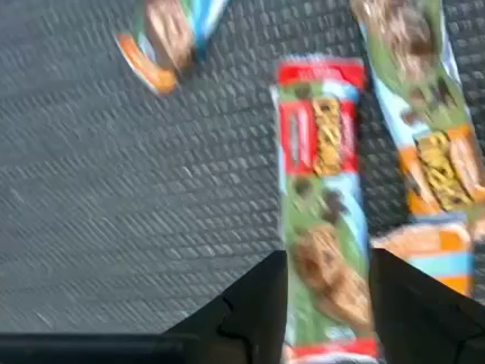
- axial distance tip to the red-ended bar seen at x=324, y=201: 5.6 centimetres
